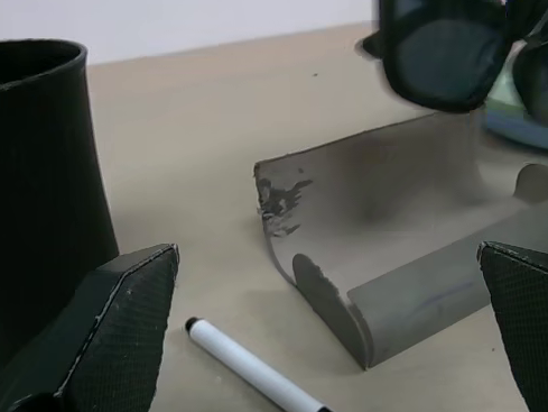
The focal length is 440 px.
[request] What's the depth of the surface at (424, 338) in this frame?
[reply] approx. 17.1 centimetres
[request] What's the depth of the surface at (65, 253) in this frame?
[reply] approx. 14.7 centimetres
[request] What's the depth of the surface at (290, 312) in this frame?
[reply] approx. 19.5 centimetres
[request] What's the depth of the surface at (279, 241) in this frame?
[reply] approx. 23.9 centimetres
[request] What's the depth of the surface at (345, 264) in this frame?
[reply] approx. 21.8 centimetres
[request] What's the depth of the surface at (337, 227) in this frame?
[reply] approx. 24.6 centimetres
